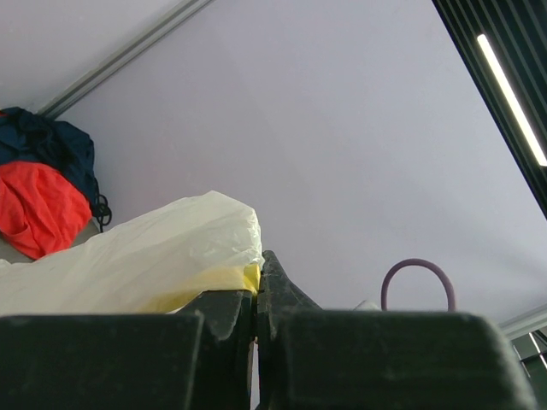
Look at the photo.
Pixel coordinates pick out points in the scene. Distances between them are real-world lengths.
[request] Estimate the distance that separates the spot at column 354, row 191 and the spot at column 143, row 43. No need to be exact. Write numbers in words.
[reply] fifty-nine centimetres
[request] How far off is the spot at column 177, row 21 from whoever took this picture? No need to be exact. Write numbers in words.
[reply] eighty-one centimetres
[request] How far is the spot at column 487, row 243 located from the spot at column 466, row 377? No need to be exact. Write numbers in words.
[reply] ninety-six centimetres
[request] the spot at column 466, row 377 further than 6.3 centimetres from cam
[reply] no
